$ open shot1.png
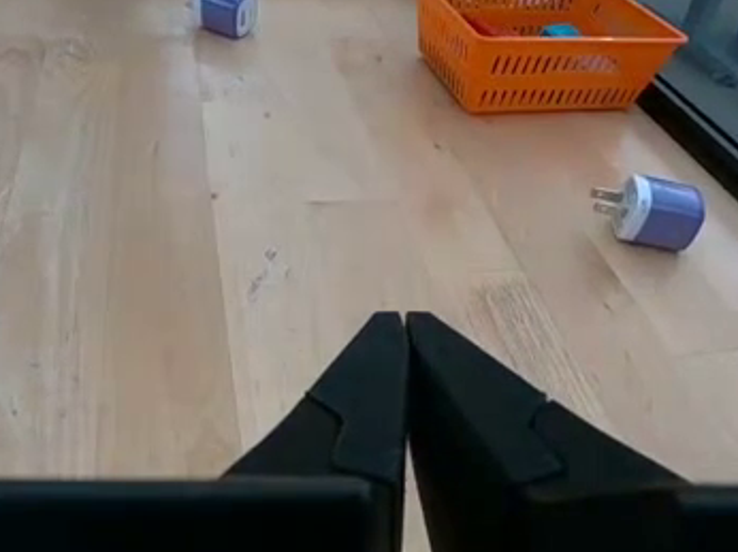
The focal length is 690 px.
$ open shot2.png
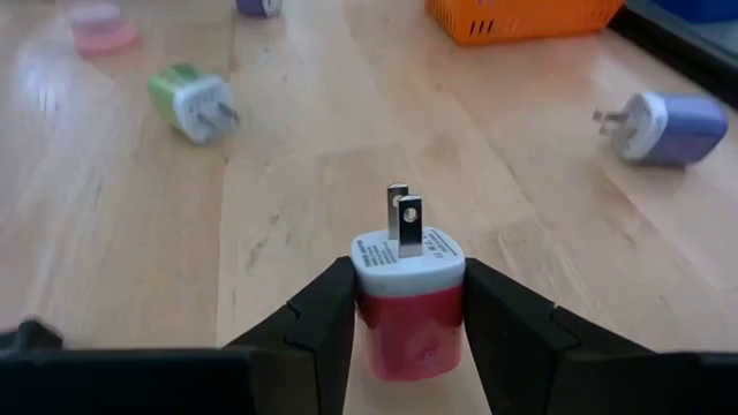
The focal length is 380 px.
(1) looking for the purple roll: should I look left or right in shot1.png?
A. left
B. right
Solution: B.
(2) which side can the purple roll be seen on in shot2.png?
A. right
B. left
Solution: A.
